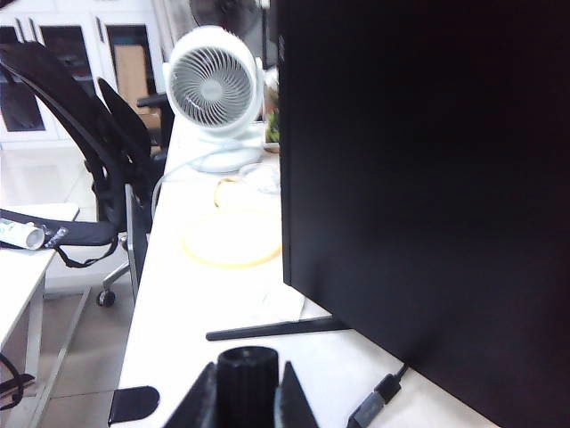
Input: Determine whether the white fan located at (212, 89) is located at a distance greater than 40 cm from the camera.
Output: yes
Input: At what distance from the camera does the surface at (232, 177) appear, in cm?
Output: 92.8 cm or so.
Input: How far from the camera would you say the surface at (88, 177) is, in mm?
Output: The surface at (88, 177) sits about 2594 mm away.
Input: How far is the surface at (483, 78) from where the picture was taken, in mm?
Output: Approximately 269 mm.
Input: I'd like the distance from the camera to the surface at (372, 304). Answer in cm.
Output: Roughly 44.6 cm from the viewpoint.
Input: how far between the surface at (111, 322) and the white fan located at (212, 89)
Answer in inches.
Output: Approximately 41.1 in.
